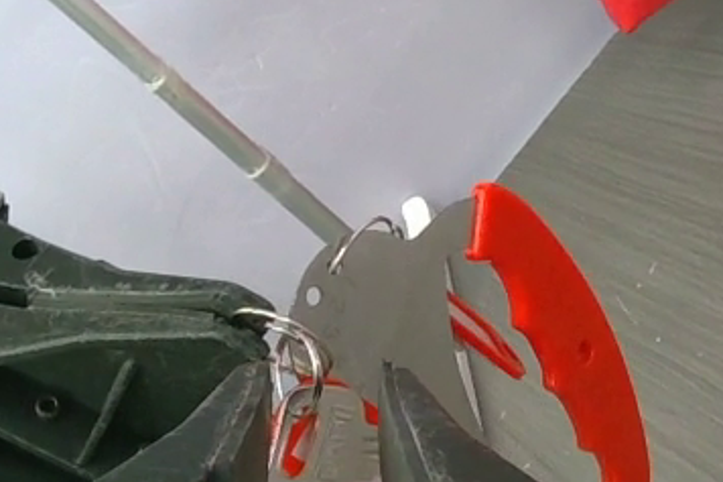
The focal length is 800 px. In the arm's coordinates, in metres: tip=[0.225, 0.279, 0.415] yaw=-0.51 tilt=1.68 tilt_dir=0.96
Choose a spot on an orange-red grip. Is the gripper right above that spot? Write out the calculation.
Orange-red grip: at (559, 316)
Where the gripper would land: below the image
Error right in the image ≈ 0.026 m
Error up in the image ≈ 0.046 m
Image right, in the arm's axes = (cos(yaw), sin(yaw)) = (cos(-0.51), sin(-0.51)) = (0.873, -0.488)
Image up, in the arm's axes = (-sin(yaw), cos(yaw)) = (0.488, 0.873)
Move = error right · image right + error up · image up = 0.026 · (0.873, -0.488) + 0.046 · (0.488, 0.873) = (0.045, 0.027) m
Target = tip + move = (0.225, 0.279) + (0.045, 0.027) = (0.270, 0.306) m
Length of the move = √(0.045² + 0.027²) = 0.052 m
Lined up (within 0.02 m)? 0.052 ≥ 0.02, so no
